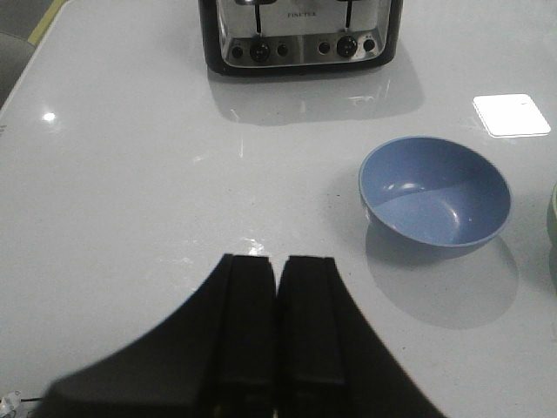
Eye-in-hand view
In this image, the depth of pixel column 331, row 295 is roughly 98 millimeters.
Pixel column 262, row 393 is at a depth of 72 millimeters.
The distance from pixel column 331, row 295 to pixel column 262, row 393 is 31 millimeters.
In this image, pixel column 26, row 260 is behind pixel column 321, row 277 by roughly 311 millimeters.
